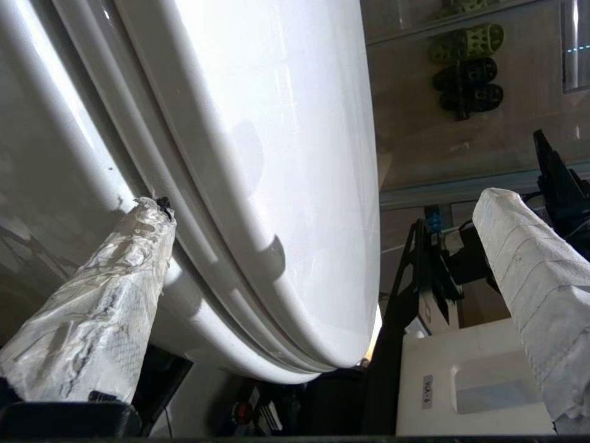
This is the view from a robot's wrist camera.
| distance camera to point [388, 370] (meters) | 0.462 |
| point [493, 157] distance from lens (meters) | 1.410 |
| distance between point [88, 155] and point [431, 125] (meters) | 1.438 |
